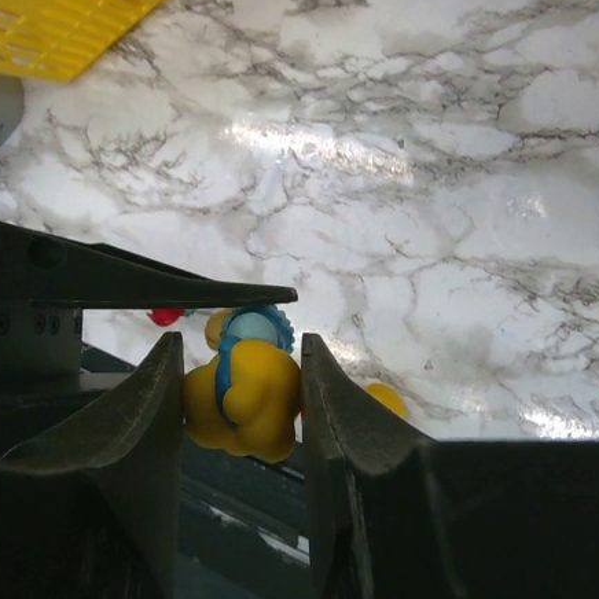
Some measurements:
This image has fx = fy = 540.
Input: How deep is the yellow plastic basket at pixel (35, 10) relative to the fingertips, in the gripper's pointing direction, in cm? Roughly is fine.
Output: 35 cm
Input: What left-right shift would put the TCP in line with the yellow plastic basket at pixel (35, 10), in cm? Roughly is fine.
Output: Left by 18 cm
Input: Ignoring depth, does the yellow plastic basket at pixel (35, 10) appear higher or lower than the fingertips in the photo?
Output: Higher
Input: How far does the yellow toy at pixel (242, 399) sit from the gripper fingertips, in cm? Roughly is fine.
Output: 4 cm
